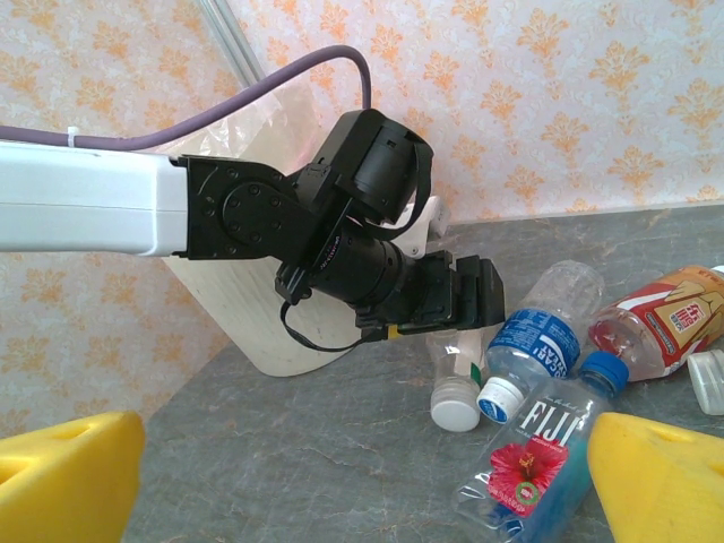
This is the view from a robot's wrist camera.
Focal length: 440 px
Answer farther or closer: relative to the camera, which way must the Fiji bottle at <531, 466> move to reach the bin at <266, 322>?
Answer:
Farther
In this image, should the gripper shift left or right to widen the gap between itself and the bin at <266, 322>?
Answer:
Right
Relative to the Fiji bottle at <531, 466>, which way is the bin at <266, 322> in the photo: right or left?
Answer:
Left
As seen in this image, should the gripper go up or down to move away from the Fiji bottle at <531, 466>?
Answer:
Up
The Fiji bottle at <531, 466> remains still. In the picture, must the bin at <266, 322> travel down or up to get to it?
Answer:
Down
